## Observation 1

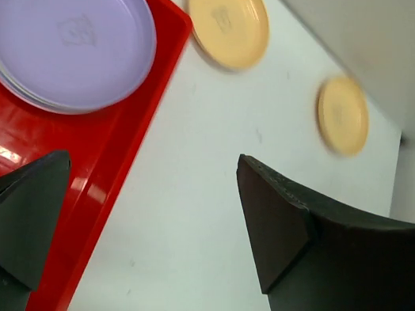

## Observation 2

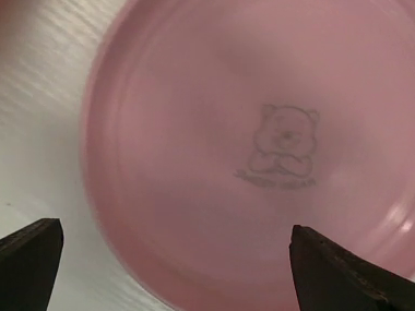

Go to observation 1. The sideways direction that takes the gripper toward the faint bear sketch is left.
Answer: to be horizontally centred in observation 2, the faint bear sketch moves left.
